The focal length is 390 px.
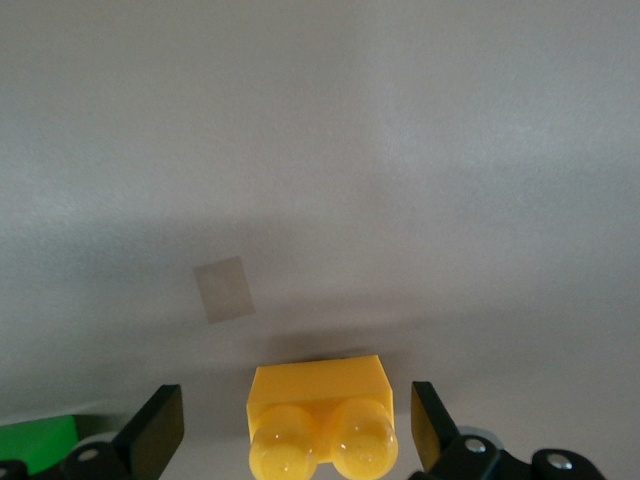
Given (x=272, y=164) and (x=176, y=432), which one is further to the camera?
(x=272, y=164)

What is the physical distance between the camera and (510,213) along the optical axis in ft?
0.63

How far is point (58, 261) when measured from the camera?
183 mm

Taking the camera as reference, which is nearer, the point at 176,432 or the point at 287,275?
the point at 176,432

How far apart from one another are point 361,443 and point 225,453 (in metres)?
0.09

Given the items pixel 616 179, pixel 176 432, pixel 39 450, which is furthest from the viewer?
pixel 616 179

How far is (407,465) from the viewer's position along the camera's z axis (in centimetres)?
20.5

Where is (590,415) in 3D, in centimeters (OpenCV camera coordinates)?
(14.3, 9.2, 20.6)

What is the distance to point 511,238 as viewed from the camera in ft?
0.64

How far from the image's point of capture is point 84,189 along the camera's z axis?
0.18m

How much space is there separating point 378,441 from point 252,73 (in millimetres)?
166

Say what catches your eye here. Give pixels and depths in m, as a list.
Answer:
- green brick (34,443): 0.173 m
- yellow block (318,411): 0.163 m

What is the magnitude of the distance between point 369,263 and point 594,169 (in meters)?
0.12

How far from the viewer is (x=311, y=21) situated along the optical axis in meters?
0.18

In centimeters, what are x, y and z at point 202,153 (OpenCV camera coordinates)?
(-5.7, -4.3, 18.1)

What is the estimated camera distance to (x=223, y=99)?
0.18 metres

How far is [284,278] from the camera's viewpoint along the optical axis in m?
0.19

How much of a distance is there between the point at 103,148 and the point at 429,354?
18.7 cm
